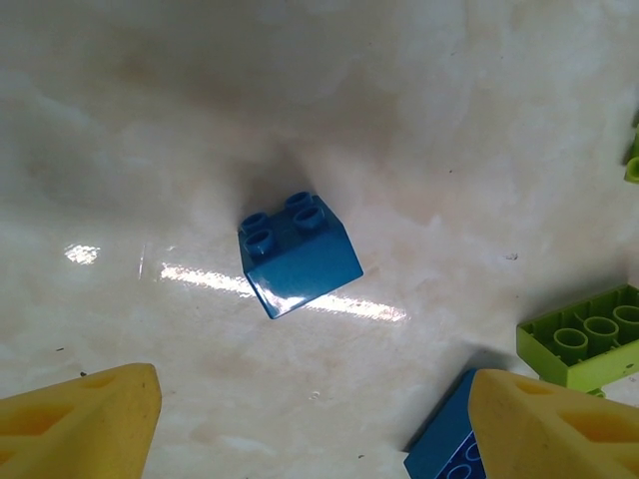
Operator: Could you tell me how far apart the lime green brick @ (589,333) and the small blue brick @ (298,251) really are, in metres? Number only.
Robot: 0.151
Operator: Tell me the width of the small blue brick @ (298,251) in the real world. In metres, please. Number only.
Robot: 0.031
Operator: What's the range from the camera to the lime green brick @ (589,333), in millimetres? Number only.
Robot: 177
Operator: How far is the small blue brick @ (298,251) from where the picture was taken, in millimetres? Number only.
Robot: 111
